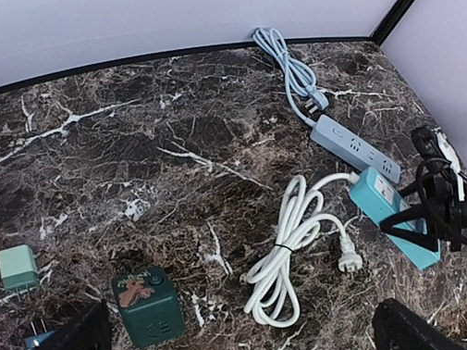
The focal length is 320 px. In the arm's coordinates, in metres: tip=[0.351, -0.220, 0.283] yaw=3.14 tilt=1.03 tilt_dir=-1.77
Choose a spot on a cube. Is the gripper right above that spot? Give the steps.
Cube: pixel (19, 275)
Going straight down, the gripper lands at: (174, 333)
Error right in the image: about -0.171 m
Error up in the image: about 0.037 m
Image right, in the arm's axes = (cos(yaw), sin(yaw)) = (cos(3.14), sin(3.14)) = (-1.000, 0.002)
Image up, in the arm's axes = (-sin(yaw), cos(yaw)) = (-0.002, -1.000)
Move = error right * image right + error up * image up = -0.171 * (-1.000, 0.002) + 0.037 * (-0.002, -1.000) = (0.171, -0.037) m
Target = tip + move = (0.351, -0.220) + (0.171, -0.037) = (0.522, -0.257) m
Length of the move = sqrt(0.171^2 + (-0.037)^2) = 0.175 m
Lined up (within 0.02 m)? 0.175 >= 0.02, so no
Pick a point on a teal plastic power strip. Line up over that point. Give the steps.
Teal plastic power strip: pixel (373, 193)
Going straight down, the gripper lands at: (174, 333)
Error right in the image: about 0.215 m
Error up in the image: about 0.151 m
Image right, in the arm's axes = (cos(yaw), sin(yaw)) = (cos(3.14), sin(3.14)) = (-1.000, 0.002)
Image up, in the arm's axes = (-sin(yaw), cos(yaw)) = (-0.002, -1.000)
Move = error right * image right + error up * image up = 0.215 * (-1.000, 0.002) + 0.151 * (-0.002, -1.000) = (-0.215, -0.151) m
Target = tip + move = (0.351, -0.220) + (-0.215, -0.151) = (0.136, -0.371) m
Length of the move = sqrt((-0.215)^2 + (-0.151)^2) = 0.263 m
Lined up before moving (within 0.02 m)? 0.263 >= 0.02, so no
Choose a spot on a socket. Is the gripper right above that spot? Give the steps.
Socket: pixel (327, 133)
Going straight down, the gripper lands at: (174, 333)
Error right in the image: about 0.219 m
Error up in the image: about 0.295 m
Image right, in the arm's axes = (cos(yaw), sin(yaw)) = (cos(3.14), sin(3.14)) = (-1.000, 0.002)
Image up, in the arm's axes = (-sin(yaw), cos(yaw)) = (-0.002, -1.000)
Move = error right * image right + error up * image up = 0.219 * (-1.000, 0.002) + 0.295 * (-0.002, -1.000) = (-0.220, -0.295) m
Target = tip + move = (0.351, -0.220) + (-0.220, -0.295) = (0.131, -0.515) m
Length of the move = sqrt((-0.220)^2 + (-0.295)^2) = 0.368 m
Lined up (within 0.02 m)? 0.368 >= 0.02, so no
